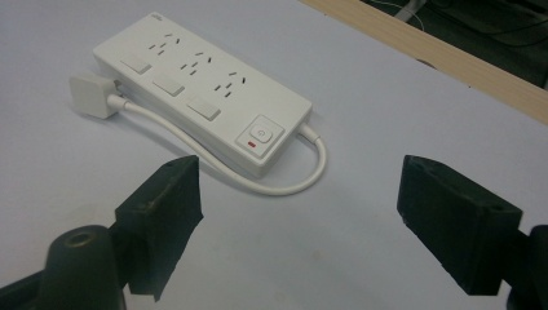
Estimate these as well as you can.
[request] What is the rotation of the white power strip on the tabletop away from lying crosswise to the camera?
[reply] 35 degrees
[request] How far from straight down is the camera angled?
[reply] 29 degrees
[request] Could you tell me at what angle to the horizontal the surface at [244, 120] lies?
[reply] 2 degrees
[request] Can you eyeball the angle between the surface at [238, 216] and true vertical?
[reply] 90 degrees
